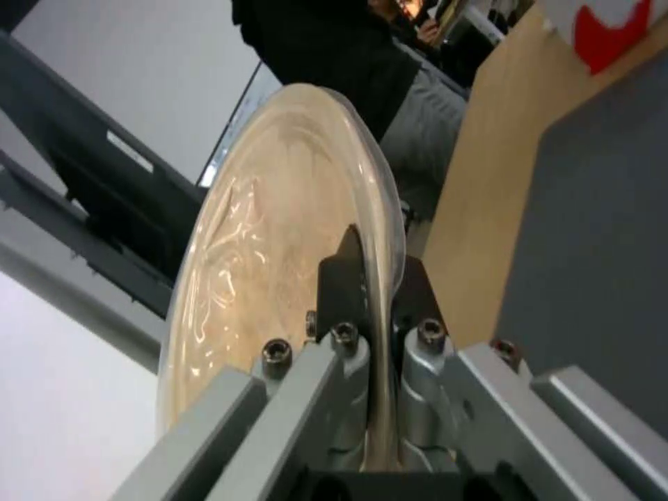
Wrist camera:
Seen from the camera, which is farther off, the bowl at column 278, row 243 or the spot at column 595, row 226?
It's the spot at column 595, row 226.
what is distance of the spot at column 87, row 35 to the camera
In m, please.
The camera is 2.479 m from the spot at column 87, row 35.
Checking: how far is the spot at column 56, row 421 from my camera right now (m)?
Roughly 0.493 m from the viewpoint.
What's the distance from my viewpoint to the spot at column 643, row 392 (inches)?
Depth: 10.2 in.
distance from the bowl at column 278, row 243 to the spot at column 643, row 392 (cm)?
About 29.5 cm, straight-line.
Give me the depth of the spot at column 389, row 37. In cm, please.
Roughly 104.8 cm from the viewpoint.
